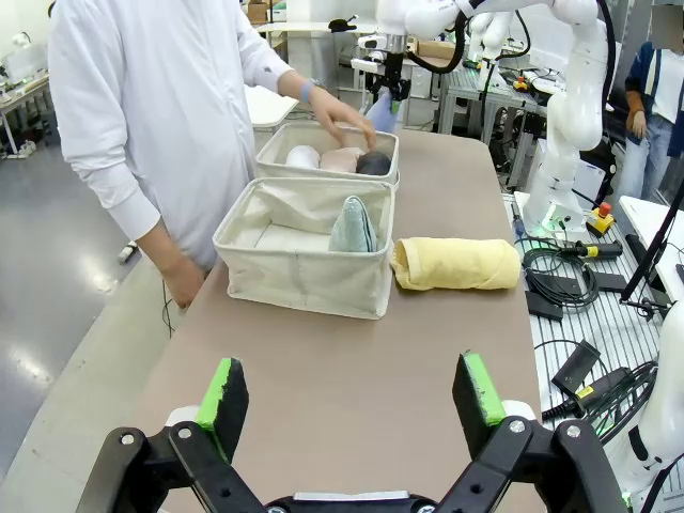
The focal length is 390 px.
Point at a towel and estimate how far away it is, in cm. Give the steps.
Pixel: (425, 264)
Edges: (455, 239), (455, 289)
Apparent span = 289 - 239 = 50 px
Real span ≈ 8.8 cm
Distance = focal length * real span / apparent span = 390 * 8.8 / 50 = 68.6 cm
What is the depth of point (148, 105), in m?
0.605
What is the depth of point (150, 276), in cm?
194.4
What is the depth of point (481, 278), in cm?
65.2
